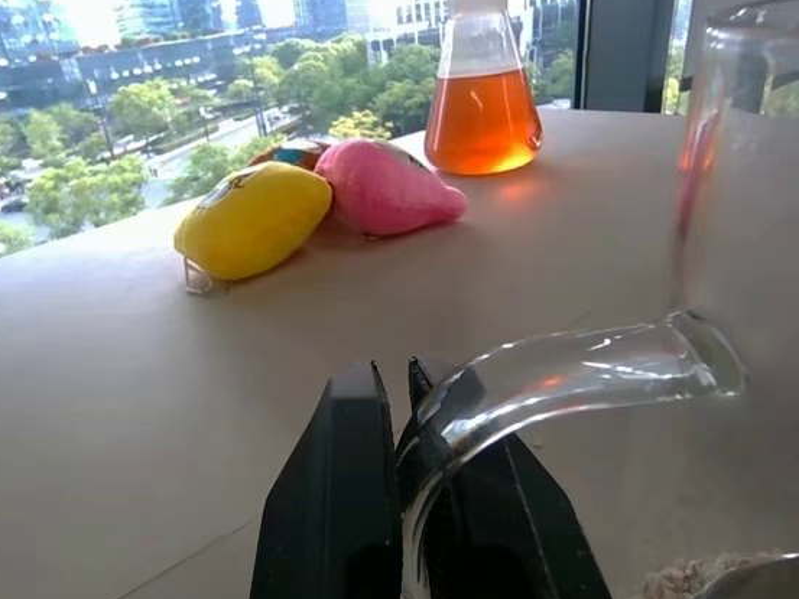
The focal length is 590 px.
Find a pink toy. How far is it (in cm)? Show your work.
Position in the image: (385, 188)
Edges: (323, 151), (428, 225)
Size in pixels = sqrt((428 - 323)**2 + (225 - 151)**2) = 128 px
Physical size ~ 8.4 cm
Depth = focal length * physical size / size in pixels = 590 * 8.4 / 128 = 38.7 cm
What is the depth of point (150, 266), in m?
0.393
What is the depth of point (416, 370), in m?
0.092
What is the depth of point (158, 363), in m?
0.272
